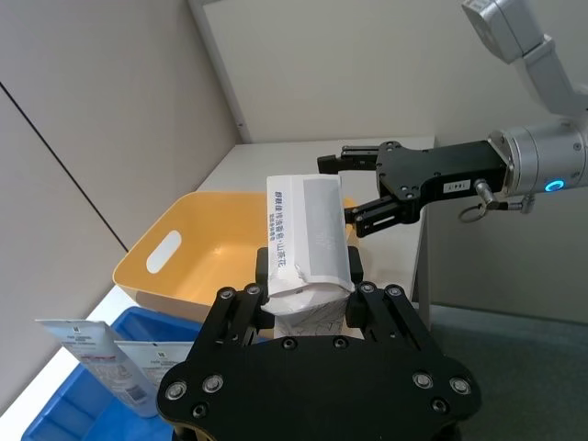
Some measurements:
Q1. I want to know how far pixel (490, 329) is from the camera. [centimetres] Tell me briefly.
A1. The camera is separated from pixel (490, 329) by 104.7 cm.

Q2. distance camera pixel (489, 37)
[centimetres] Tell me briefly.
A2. From the lens, pixel (489, 37) is about 22.2 cm away.

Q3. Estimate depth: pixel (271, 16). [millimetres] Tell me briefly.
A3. The z-distance from the camera to pixel (271, 16) is 664 mm.

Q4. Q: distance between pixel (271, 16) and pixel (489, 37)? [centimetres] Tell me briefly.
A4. Straight-line distance, pixel (271, 16) to pixel (489, 37): 54.0 cm.

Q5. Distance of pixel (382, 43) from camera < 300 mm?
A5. no

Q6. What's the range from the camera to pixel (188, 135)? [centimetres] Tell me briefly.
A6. The camera is separated from pixel (188, 135) by 73.4 cm.

